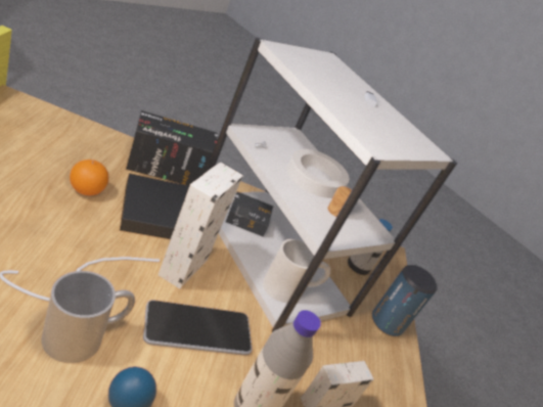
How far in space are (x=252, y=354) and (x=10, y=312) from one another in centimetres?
33.2

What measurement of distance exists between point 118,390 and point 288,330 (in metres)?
0.21

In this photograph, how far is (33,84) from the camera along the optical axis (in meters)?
2.52

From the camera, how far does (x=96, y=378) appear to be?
65.3 cm

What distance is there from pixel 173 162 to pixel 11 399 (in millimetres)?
511

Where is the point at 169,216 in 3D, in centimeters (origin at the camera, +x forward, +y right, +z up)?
(89.7, -17.7, -2.2)

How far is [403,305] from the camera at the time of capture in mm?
866

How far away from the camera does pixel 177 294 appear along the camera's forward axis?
0.81 m

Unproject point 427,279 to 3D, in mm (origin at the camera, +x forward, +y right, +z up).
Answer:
(869, 266, -130)

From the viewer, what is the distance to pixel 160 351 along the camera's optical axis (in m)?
0.72

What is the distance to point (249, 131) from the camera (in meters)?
0.92

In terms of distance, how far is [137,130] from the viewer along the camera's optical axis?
37.40 inches

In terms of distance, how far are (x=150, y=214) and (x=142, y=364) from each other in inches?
10.86

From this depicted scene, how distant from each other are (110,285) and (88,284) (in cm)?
3.7

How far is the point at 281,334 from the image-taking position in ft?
2.02

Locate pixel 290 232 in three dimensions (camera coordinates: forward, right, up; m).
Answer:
(1.014, 0.039, -0.057)

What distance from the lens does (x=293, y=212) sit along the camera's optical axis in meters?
0.77

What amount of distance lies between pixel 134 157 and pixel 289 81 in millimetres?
375
